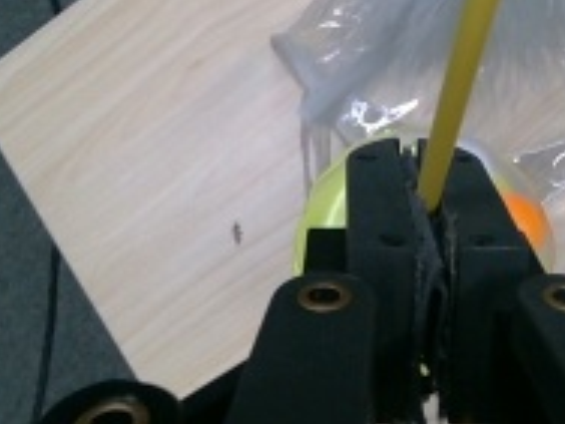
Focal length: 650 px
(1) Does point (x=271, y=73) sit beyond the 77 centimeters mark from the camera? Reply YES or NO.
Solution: NO.
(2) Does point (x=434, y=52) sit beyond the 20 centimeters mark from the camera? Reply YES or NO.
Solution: YES.
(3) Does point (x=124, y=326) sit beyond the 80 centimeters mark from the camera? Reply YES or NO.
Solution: NO.
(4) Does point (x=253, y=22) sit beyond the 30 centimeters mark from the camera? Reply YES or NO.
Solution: YES.
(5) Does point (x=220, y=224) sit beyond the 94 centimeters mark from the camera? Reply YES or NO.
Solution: NO.
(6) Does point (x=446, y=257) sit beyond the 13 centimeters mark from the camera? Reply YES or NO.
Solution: NO.
